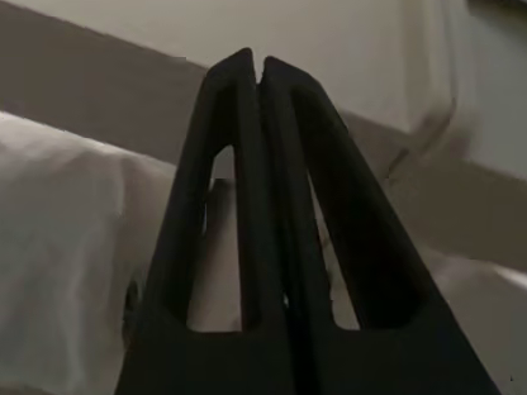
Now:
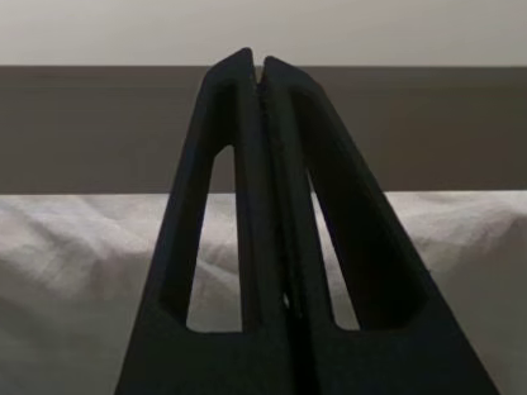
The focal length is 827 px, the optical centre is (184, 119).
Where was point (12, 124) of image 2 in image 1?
out of view
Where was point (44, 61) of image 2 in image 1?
out of view
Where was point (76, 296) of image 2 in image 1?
out of view
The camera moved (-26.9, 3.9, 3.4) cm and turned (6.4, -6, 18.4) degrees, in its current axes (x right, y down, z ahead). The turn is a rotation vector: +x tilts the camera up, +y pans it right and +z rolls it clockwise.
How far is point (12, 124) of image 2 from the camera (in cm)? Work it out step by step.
Match in image 1: out of view, so can't triangulate
Depth by eye ≈ 43.3 cm
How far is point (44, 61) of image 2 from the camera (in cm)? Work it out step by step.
Match in image 1: out of view, so can't triangulate
Depth by eye ≈ 40.8 cm
